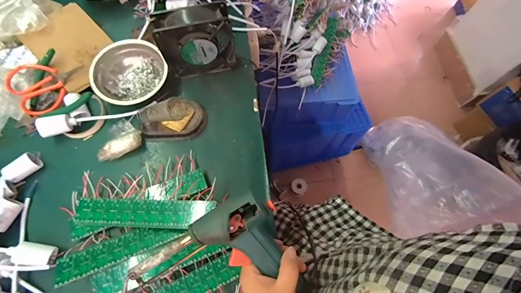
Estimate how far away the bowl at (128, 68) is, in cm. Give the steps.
Endpoints: (88, 72), (168, 72)
True size ~ 14.2 cm
Apparent size = 168 - 88 = 80 px
Focal length ~ 260 px
Distance = focal length * true size / apparent size = 260 * 14.2 / 80 = 46.1 cm
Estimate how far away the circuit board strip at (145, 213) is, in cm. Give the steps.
Endpoints: (76, 207), (211, 210)
True size ~ 19.0 cm
Apparent size = sqrt((211 - 76)**2 + (210 - 207)**2) = 135 px
Distance = focal length * true size / apparent size = 260 * 19.0 / 135 = 36.6 cm
